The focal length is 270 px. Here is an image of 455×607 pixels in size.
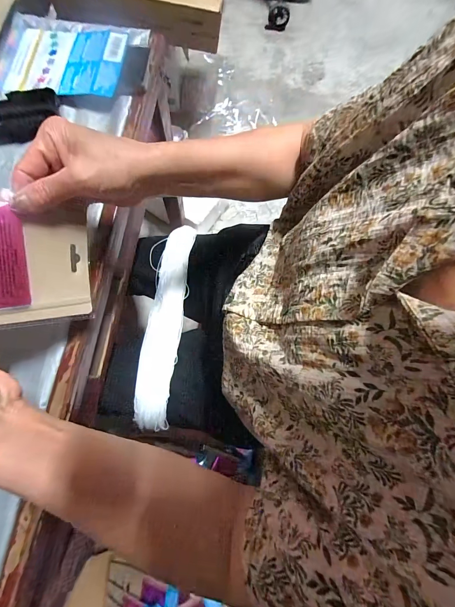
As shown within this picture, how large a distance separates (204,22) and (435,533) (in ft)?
3.54

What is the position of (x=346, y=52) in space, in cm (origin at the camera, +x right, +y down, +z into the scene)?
(58.0, -124.7, 138.5)

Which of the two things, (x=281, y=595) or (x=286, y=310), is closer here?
(x=281, y=595)

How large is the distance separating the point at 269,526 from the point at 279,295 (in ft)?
0.68

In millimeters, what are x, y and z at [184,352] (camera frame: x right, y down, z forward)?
(-79, 86, 482)

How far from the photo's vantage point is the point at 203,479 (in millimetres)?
265

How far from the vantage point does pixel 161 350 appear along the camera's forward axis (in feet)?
1.58

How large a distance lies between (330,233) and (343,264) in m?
0.04

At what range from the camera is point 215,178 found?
0.989ft

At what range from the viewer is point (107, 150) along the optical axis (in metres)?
0.23

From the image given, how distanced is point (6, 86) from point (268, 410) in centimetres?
56.5

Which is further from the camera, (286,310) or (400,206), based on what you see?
(286,310)

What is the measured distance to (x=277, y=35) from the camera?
1.37 meters

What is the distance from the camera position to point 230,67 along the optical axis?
4.153 feet

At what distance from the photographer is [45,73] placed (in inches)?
14.44

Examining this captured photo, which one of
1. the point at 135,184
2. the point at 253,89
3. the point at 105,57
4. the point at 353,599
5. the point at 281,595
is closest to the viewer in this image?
the point at 353,599

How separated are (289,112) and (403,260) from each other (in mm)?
1365

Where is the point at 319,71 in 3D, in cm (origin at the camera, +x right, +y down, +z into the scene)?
(44.0, -113.4, 135.9)

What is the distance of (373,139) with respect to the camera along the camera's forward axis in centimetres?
26.0

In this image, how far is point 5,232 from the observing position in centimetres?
22.0

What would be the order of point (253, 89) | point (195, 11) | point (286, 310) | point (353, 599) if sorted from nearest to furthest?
point (353, 599) → point (286, 310) → point (195, 11) → point (253, 89)

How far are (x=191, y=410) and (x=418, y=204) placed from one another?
400 mm

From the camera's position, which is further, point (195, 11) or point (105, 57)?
point (195, 11)
